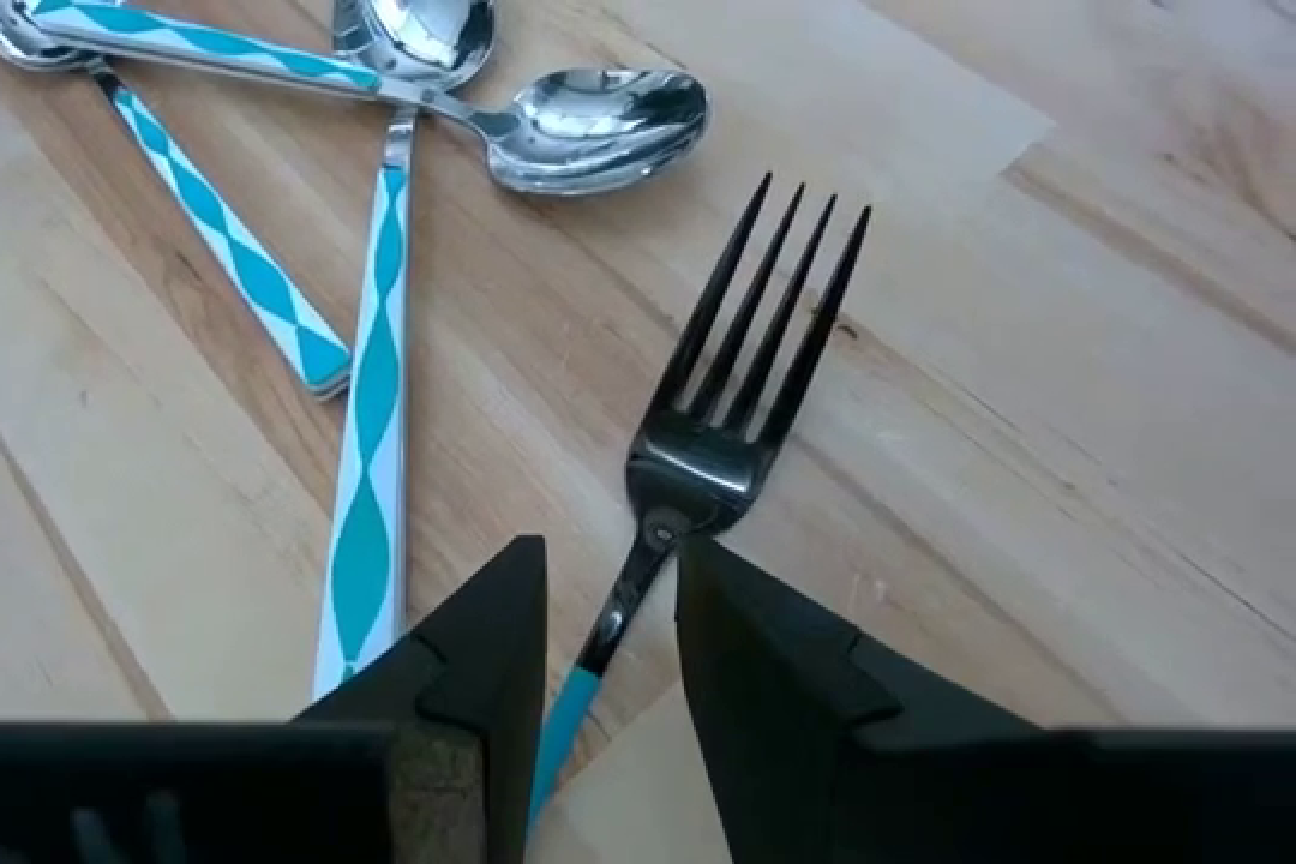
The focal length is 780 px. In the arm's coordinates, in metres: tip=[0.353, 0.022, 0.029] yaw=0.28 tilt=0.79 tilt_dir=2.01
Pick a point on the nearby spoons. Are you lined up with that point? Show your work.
Nearby spoons: at (594, 135)
Going straight down, the gripper lands at: (630, 609)
Gap right in the image ≈ -0.002 m
Gap up in the image ≈ 0.091 m
Image right, in the arm's axes = (cos(yaw), sin(yaw)) = (cos(0.28), sin(0.28)) = (0.961, 0.276)
Image up, in the arm's axes = (-sin(yaw), cos(yaw)) = (-0.276, 0.961)
Move = gap right × image right + gap up × image up = -0.002 × (0.961, 0.276) + 0.091 × (-0.276, 0.961) = (-0.027, 0.087) m
New position = tip + move = (0.353, 0.022) + (-0.027, 0.087) = (0.326, 0.109) m
Distance to move = √((-0.027)² + 0.087²) = 0.091 m
Lined up (within 0.02 m)? 0.091 ≥ 0.02, so no
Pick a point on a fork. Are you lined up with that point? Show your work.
Fork: at (692, 462)
Going straight down, the gripper lands at: (630, 609)
Gap right in the image ≈ 0.013 m
Gap up in the image ≈ 0.026 m
Image right, in the arm's axes = (cos(yaw), sin(yaw)) = (cos(0.28), sin(0.28)) = (0.961, 0.276)
Image up, in the arm's axes = (-sin(yaw), cos(yaw)) = (-0.276, 0.961)
Move = gap right × image right + gap up × image up = 0.013 × (0.961, 0.276) + 0.026 × (-0.276, 0.961) = (0.005, 0.029) m
New position = tip + move = (0.353, 0.022) + (0.005, 0.029) = (0.358, 0.051) m
Distance to move = √(0.005² + 0.029²) = 0.029 m
Lined up (within 0.02 m)? 0.029 ≥ 0.02, so no
